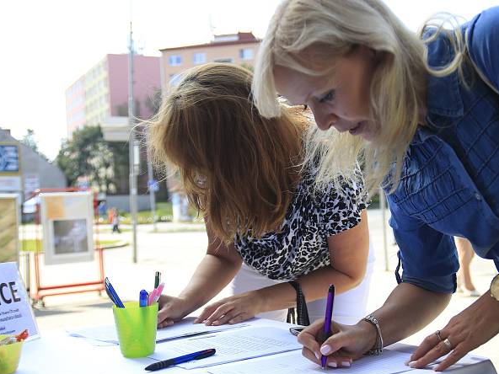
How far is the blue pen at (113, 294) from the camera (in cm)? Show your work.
Edges: (105, 277), (123, 308)
True size parallel to the image plane ≈ 7.7 cm
Apparent size = √((123 − 105)² + (308 − 277)²) = 36 px
Focal length ≈ 630 px
Distance from the camera = focal length × true size ÷ apparent size = 630 × 7.7 ÷ 36 = 134.8 cm
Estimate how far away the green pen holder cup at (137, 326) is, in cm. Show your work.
Edges: (134, 301), (134, 358)
True size parallel to the image plane ≈ 12.3 cm
Apparent size = 358 − 301 = 57 px
Distance from the camera = focal length × true size ÷ apparent size = 630 × 12.3 ÷ 57 = 135.9 cm
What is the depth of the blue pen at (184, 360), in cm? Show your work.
Edges: (144, 369), (216, 351)
True size parallel to the image plane ≈ 14.8 cm
Apparent size = √((216 − 144)² + (369 − 351)²) = 74 px
Distance from the camera = focal length × true size ÷ apparent size = 630 × 14.8 ÷ 74 = 126.0 cm
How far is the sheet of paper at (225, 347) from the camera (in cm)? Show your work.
Edges: (156, 359), (291, 334)
True size parallel to the image plane ≈ 31.0 cm
Apparent size = √((291 − 156)² + (359 − 334)²) = 137 px
Distance from the camera = focal length × true size ÷ apparent size = 630 × 31.0 ÷ 137 = 142.6 cm
